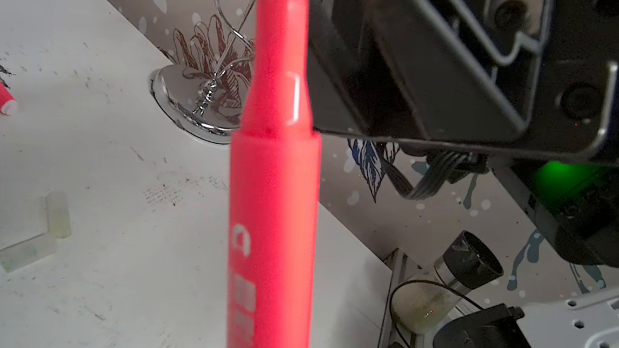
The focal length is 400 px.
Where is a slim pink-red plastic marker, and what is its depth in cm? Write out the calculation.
Pixel: (260, 342)
Edges: (229, 257), (313, 259)
Apparent size = sqrt((313 - 229)^2 + (259 - 257)^2) = 84 px
True size ≈ 1.3 cm
Distance from the camera = focal length * true size / apparent size = 400 * 1.3 / 84 = 6.2 cm
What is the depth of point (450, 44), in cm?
7.4
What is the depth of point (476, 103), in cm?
8.5
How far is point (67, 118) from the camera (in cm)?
42.4
